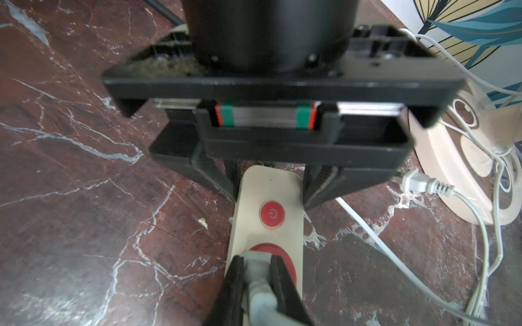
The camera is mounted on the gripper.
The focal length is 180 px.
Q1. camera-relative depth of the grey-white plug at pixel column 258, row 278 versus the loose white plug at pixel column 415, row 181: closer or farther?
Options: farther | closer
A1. closer

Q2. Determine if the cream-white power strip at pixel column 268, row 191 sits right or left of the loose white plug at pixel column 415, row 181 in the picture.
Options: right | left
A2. left

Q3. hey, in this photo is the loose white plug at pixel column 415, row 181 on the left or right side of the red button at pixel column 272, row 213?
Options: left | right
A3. right

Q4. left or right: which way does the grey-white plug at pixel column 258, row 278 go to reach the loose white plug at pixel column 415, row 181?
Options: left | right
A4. right

